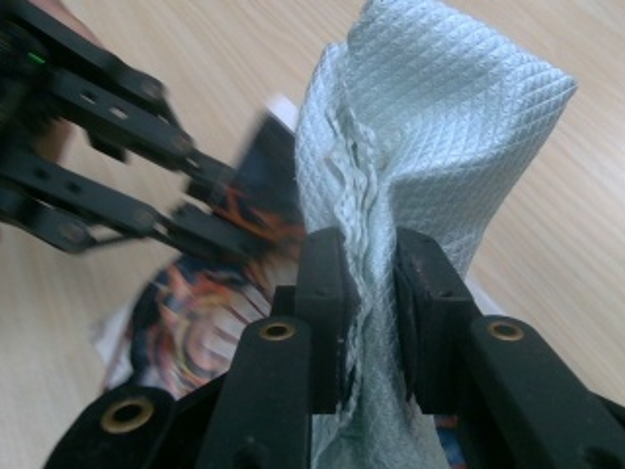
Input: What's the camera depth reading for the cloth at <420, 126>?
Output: ~3.8 inches
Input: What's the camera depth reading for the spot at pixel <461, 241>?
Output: ~3.9 inches
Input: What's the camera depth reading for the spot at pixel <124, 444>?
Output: ~2.0 inches
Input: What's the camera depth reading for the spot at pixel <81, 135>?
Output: ~11.5 inches
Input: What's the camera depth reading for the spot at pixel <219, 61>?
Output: ~12.6 inches
